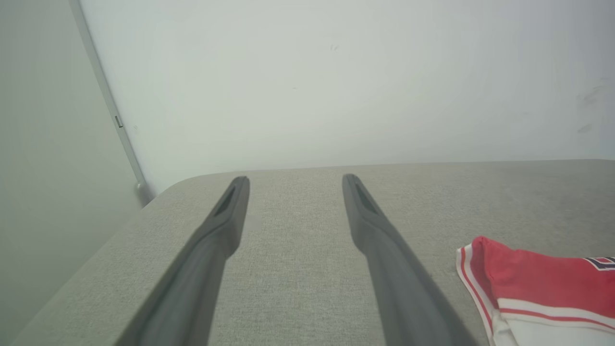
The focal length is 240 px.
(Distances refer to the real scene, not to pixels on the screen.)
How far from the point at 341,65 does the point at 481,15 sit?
14.19 inches

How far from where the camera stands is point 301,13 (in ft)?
1.912

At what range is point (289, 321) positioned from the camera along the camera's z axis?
0.227 meters

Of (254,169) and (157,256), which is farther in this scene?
(254,169)

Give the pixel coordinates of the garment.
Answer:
(538, 283)

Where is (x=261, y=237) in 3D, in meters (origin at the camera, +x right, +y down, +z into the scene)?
(-0.063, 0.101, 0.330)

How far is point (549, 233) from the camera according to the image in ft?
0.959

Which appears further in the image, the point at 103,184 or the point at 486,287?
the point at 103,184

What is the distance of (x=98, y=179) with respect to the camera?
64.6 cm

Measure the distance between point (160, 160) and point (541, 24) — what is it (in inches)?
45.50

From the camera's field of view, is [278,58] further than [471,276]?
Yes

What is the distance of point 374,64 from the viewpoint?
0.621 m

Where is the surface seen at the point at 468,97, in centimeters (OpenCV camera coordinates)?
(44.4, -18.8, 64.1)

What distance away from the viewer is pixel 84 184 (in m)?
0.606

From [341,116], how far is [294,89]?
5.96 inches

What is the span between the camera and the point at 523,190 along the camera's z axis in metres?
0.388

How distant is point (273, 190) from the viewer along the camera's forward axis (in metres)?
0.453

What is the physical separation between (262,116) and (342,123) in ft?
0.773
